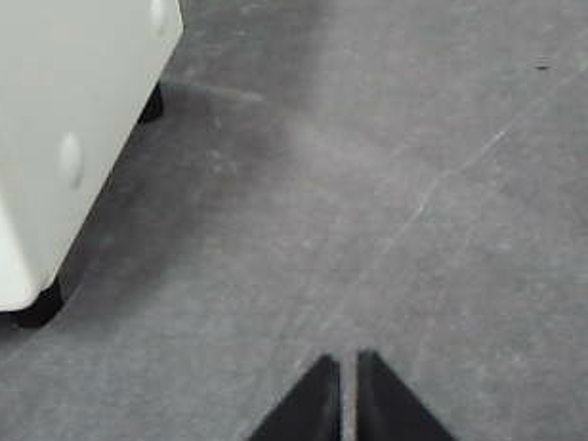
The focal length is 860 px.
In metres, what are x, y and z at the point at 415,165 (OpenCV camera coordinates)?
(0.054, -0.025, 0.378)

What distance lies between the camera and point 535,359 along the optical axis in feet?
0.92

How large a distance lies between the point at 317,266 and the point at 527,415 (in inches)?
3.96

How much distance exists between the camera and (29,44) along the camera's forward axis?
0.27 m

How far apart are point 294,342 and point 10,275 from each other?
3.73 inches

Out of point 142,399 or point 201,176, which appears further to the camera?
point 201,176

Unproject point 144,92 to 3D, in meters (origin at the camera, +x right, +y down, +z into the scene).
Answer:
(-0.066, -0.057, 0.383)

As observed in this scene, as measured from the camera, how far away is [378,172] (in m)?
0.38

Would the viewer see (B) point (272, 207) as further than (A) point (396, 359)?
Yes

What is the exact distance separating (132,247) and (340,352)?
0.10m

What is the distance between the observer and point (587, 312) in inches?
11.57

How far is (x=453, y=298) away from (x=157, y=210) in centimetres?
13.5

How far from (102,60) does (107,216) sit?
0.07 m

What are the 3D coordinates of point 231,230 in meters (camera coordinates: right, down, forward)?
(-0.025, 0.004, 0.355)

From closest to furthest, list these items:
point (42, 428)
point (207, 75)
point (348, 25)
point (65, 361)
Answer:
point (42, 428), point (65, 361), point (207, 75), point (348, 25)

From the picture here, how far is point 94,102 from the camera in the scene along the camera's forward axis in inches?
12.82

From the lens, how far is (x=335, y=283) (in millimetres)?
321

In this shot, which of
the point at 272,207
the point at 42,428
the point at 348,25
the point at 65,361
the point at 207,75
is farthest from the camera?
the point at 348,25

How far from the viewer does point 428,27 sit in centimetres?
49.1

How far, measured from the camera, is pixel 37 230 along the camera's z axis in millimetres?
277

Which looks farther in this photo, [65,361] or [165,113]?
[165,113]

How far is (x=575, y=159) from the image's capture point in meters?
0.37
